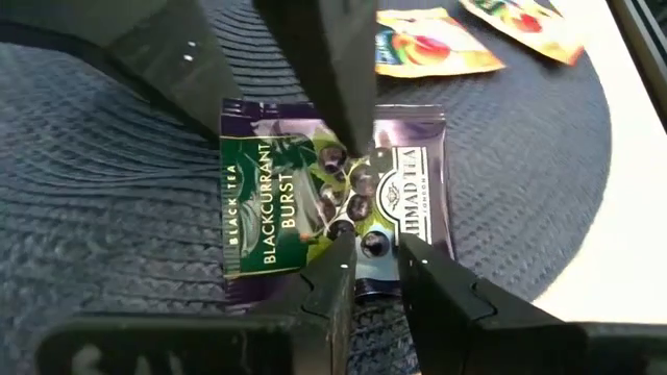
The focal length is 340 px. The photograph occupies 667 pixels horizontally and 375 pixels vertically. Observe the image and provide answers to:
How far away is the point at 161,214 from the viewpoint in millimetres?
101

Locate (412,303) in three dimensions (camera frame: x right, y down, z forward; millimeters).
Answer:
(19, 28, 84)

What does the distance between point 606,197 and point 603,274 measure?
0.037 meters

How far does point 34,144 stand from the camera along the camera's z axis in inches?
4.16

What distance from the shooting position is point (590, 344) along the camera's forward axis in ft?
0.115

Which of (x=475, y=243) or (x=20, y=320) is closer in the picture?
(x=20, y=320)

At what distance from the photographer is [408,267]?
8.8cm

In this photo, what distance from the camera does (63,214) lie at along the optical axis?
0.096 metres

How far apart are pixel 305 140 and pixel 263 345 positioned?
0.252 ft

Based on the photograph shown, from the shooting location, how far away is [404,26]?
0.162 m

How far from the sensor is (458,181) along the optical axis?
12.2 centimetres

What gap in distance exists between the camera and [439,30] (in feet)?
0.547

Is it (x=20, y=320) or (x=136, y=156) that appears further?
(x=136, y=156)

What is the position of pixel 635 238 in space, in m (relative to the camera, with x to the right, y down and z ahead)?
(0.118, 0.019, 0.132)

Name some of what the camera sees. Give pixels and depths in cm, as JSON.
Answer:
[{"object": "black mat", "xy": [93, 208], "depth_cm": 9.8}, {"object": "blackcurrant tea sachet", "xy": [313, 198], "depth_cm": 10.1}]

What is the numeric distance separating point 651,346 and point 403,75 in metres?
0.128

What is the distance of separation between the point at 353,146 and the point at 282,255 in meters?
0.037
